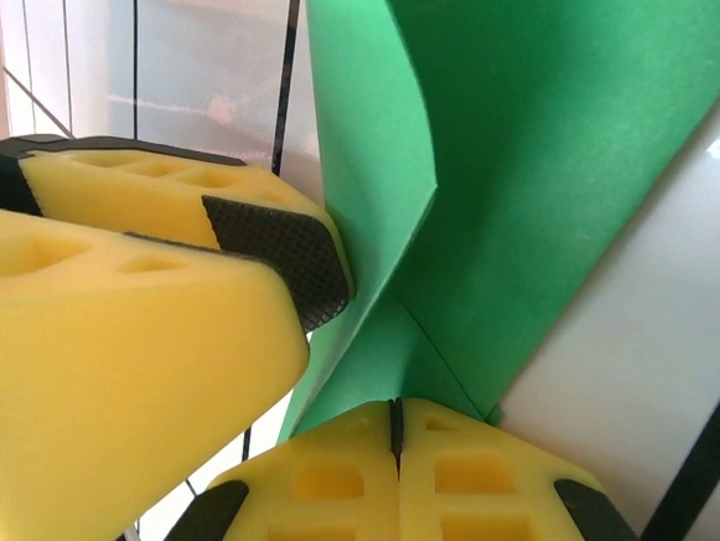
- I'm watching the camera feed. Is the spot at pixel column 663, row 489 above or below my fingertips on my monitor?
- below
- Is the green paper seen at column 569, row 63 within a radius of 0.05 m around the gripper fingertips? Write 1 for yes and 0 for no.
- 0
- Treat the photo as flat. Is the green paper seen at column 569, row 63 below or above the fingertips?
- above
